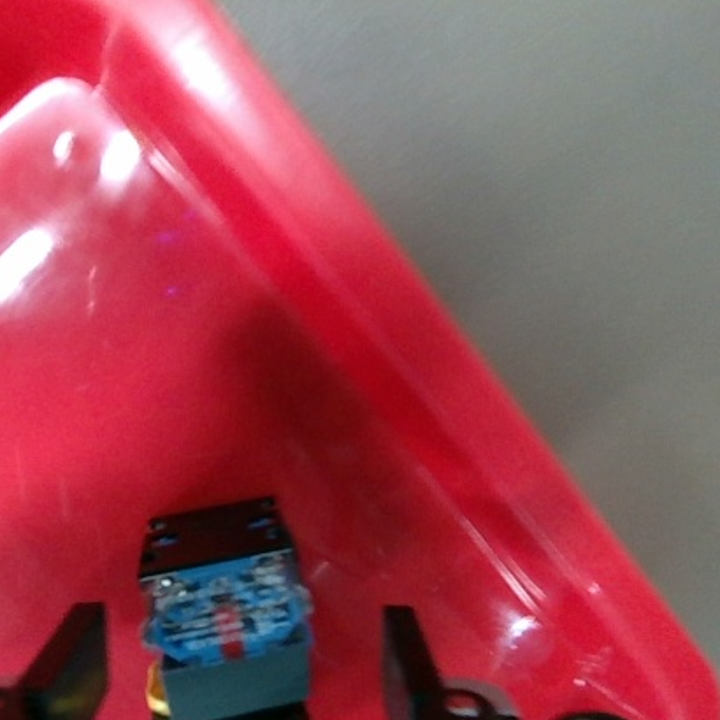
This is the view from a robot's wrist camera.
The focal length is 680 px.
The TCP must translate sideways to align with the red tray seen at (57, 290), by 1.7 inches left.
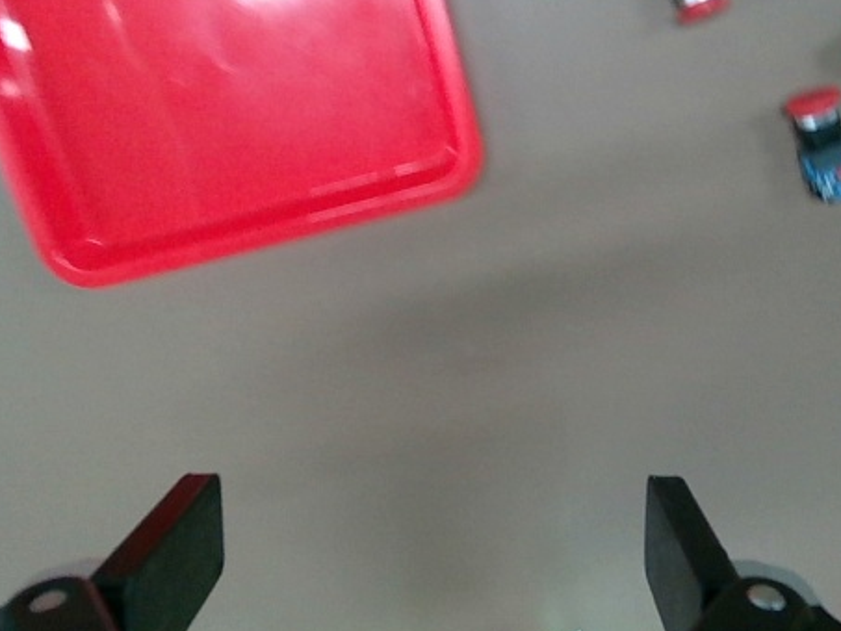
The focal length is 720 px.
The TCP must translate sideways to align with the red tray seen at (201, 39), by 7.5 inches left.
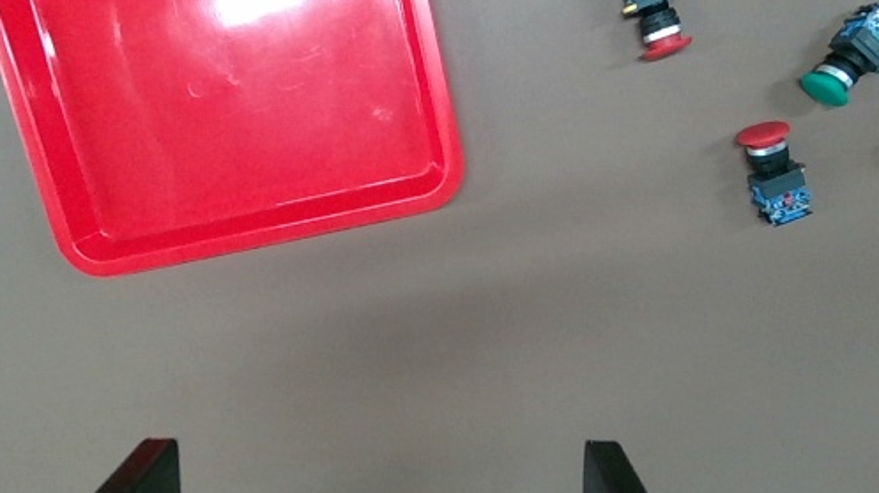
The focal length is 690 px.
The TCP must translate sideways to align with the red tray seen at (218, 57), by 6.2 inches left.
